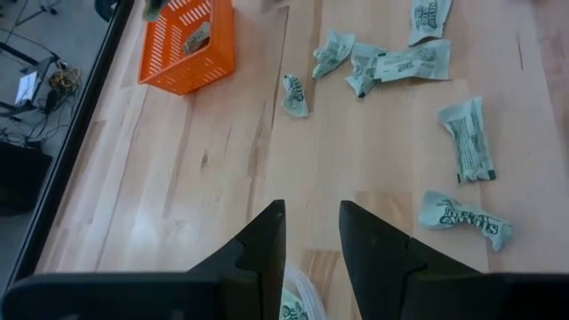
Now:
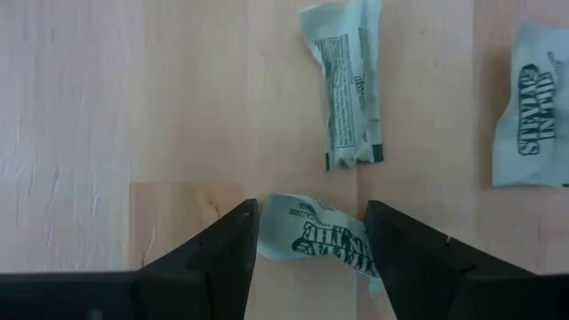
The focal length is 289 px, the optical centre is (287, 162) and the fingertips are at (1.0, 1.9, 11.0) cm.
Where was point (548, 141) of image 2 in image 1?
out of view
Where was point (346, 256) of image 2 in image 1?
[471, 221]
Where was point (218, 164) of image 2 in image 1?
[399, 183]
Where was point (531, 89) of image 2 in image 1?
out of view
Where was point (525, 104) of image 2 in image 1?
out of view
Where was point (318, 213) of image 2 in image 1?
[453, 204]
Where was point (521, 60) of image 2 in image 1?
out of view
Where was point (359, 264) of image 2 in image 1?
[481, 225]
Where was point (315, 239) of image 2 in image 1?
[451, 215]
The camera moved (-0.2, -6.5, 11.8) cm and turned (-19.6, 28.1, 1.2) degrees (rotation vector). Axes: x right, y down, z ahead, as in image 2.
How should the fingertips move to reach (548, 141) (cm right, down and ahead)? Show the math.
Same point in image 1: out of view, so can't triangulate
Depth ≈ 10.6 cm
Right of the camera = (x - centre x) * depth / focal length = (548 - 287) * 10.6 / 289 = 9.6 cm
Down from the camera = (y - centre y) * depth / focal length = (141 - 162) * 10.6 / 289 = -0.8 cm
Offset = (right, down, depth) - fingertips = (9.6, -0.8, 10.6) - (1.0, 1.9, 11.0) = (8.6, -2.7, -0.4) cm
Between the fingers? no
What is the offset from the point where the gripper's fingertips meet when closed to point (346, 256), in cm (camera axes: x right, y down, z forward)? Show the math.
Same point in image 1: (471, 221)
Lens distortion: small
Corrected for the turn = (471, 221) rotated by (19.6, -28.1, -1.2) degrees = (308, 116)
Parallax in y = 116 - 256 = -140 px
Pixels from centre = 116 - 162 = -46 px
Depth = (focal length * move down - pixels from centre * move ahead) / parallax = (289 * (-6.5) - (-46) * 11.8) / (-140) = (-1878.5 - (-542.8)) / (-140) = -1335.7 / (-140) = 9.5 cm
Right of the camera = (x - centre x) * depth / focal length = (346 - 287) * 9.5 / 289 = 1.9 cm
Down from the camera = (y - centre y) * depth / focal length = (256 - 162) * 9.5 / 289 = 3.1 cm
Offset = (right, down, depth) - fingertips = (1.9, 3.1, 9.5) - (1.0, 1.9, 11.0) = (0.9, 1.2, -1.5) cm
Between the fingers? yes
